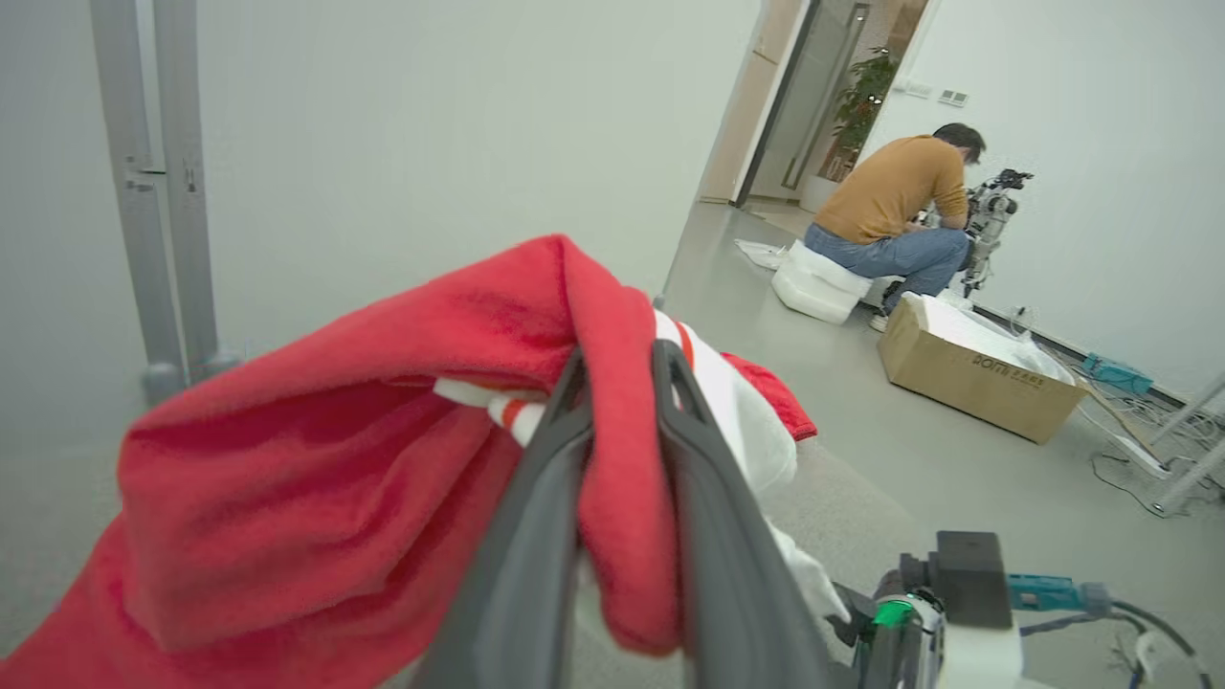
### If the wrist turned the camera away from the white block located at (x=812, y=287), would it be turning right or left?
left

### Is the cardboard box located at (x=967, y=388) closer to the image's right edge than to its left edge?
yes

